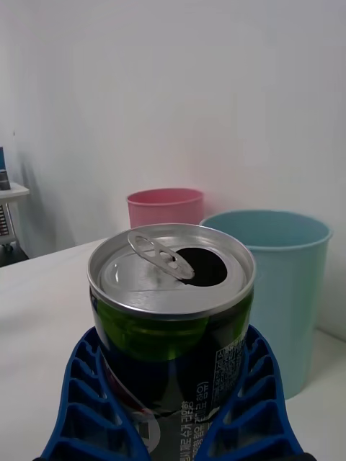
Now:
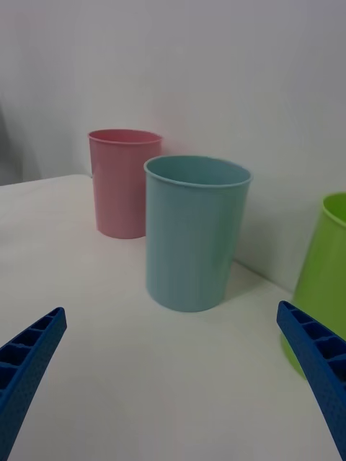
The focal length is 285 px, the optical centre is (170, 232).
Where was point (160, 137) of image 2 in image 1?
[201, 194]
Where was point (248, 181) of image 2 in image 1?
[328, 238]
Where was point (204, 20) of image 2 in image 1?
[239, 75]
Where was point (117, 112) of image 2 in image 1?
[152, 173]
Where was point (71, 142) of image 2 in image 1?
[106, 206]
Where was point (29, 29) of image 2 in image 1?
[64, 110]
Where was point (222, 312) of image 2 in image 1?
[310, 397]
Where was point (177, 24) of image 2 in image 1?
[210, 82]
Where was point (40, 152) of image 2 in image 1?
[76, 218]
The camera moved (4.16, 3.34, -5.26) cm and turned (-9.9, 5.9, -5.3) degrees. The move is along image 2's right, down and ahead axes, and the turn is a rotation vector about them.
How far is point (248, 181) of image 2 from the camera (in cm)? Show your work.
Match in image 1: (328, 238)
Lens distortion: small
With the camera's turn undone = (328, 238) rotated by (9.9, -5.9, 5.3) degrees = (294, 202)
Shift in x = 294 - 248 = 46 px
Pixels from centre = 294 - 170 = 124 px
Depth = (focal length * move right - pixels from centre * move ahead) / shift = (285 * 4.16 - 124 * (-5.26)) / 46 = (1185.6 - (-652.24)) / 46 = 1837.84 / 46 = 40.0 cm
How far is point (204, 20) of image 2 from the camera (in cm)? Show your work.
Match in image 1: (239, 75)
Lens distortion: too large to triangulate
Depth ≈ 52.2 cm
